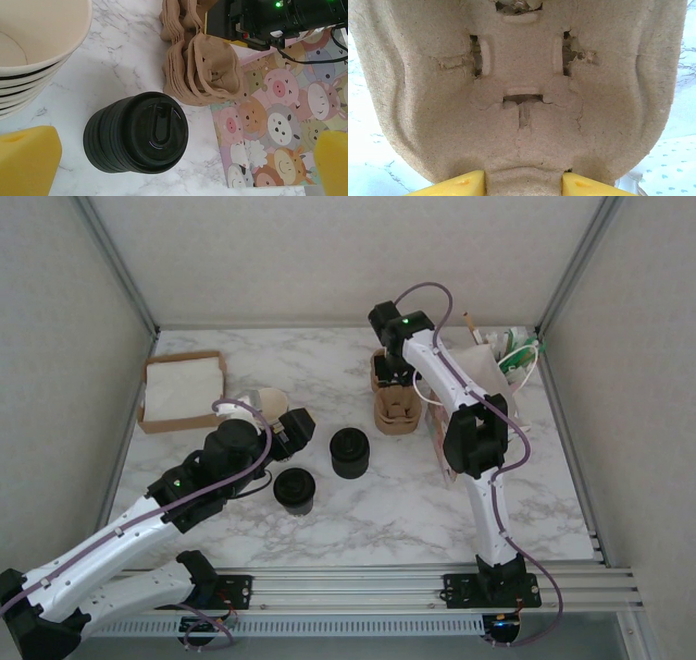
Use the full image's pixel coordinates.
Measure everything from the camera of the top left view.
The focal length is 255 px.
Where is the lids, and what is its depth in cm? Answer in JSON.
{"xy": [136, 132], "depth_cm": 25.8}
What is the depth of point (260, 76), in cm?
42.7
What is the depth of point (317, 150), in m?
0.094
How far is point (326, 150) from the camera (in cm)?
8.7
